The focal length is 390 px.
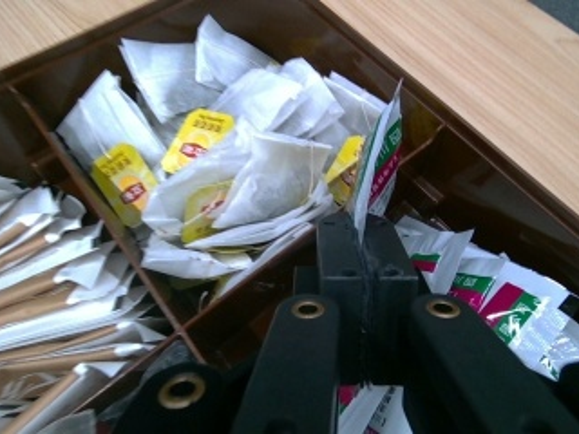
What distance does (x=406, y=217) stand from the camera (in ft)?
0.616

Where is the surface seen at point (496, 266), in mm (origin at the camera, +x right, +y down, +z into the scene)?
(82, 20, 149)

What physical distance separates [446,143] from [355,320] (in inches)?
4.17

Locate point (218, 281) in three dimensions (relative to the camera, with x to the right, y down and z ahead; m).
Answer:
(-0.027, 0.025, 0.153)

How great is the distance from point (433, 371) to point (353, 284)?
0.024 m

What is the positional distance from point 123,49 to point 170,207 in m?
0.080

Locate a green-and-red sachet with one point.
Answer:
(377, 163)

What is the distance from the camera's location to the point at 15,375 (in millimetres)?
123

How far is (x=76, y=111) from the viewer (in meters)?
0.181

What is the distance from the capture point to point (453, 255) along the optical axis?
0.154m

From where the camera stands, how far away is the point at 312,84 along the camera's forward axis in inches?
6.69

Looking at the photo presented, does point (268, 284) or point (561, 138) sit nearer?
point (268, 284)

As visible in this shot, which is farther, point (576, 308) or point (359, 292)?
point (576, 308)

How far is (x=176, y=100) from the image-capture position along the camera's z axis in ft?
0.583

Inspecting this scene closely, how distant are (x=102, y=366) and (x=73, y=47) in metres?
0.130

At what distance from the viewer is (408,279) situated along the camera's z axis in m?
0.077

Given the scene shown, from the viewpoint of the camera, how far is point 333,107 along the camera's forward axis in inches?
6.57

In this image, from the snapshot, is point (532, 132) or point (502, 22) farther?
point (502, 22)
